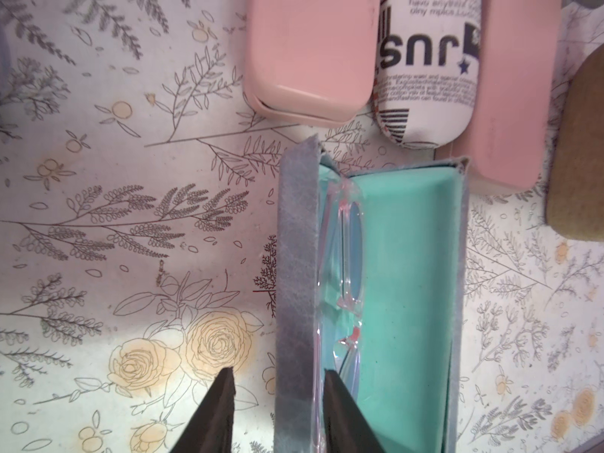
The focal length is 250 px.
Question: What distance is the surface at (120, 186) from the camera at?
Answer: 12.3 centimetres.

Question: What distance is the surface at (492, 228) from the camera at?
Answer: 22.4 centimetres.

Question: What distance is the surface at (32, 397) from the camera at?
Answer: 11.0 centimetres.

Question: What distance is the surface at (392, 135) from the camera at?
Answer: 16.3 centimetres.

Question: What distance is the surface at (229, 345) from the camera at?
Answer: 14.5 centimetres.

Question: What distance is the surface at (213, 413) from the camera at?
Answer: 6.8 centimetres.

